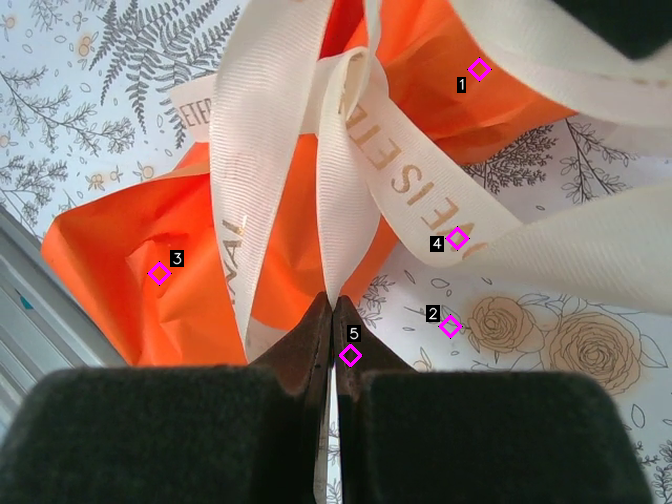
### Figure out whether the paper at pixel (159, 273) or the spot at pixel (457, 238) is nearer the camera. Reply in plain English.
Closer: the spot at pixel (457, 238)

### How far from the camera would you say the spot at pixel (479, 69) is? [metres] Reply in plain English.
That's 0.142 m.

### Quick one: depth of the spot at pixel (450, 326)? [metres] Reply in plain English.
Depth: 0.204 m.

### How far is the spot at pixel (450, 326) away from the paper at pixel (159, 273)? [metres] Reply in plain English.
Somewhere around 0.141 m.

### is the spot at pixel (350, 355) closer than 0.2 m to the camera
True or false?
True

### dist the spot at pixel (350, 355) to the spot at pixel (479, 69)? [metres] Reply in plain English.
About 0.110 m apart.

